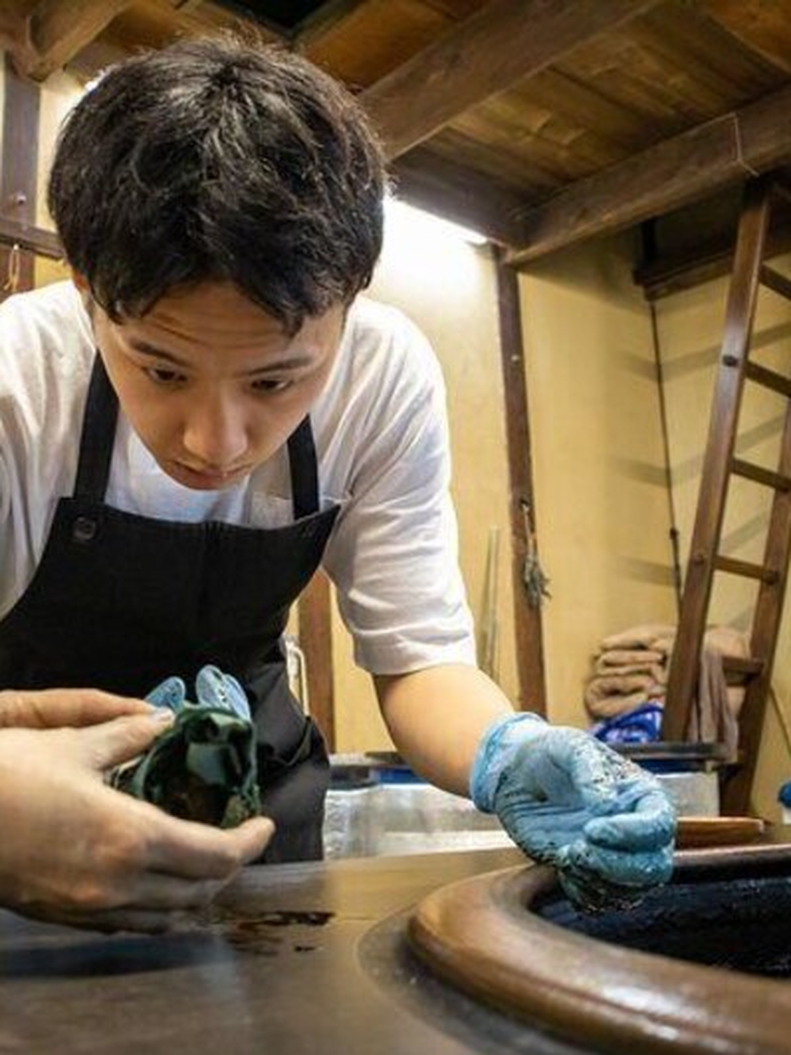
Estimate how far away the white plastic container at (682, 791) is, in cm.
367.2
